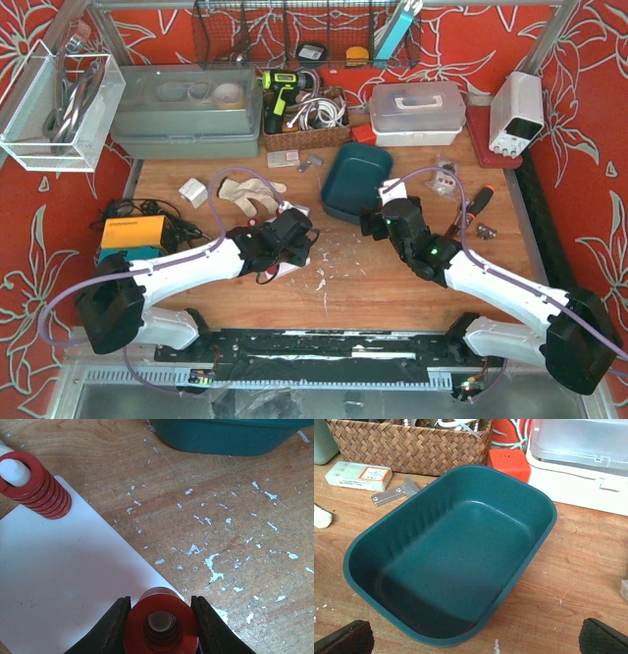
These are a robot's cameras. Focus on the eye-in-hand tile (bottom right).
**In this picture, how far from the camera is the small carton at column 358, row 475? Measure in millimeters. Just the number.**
367

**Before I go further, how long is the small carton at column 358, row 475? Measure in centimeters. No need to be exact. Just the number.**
10

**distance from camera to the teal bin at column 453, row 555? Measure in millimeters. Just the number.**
304

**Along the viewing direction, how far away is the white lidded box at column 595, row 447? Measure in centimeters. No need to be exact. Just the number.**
30

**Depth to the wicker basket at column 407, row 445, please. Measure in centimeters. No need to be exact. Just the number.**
35

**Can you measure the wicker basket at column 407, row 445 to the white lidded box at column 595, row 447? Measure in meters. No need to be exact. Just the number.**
0.28

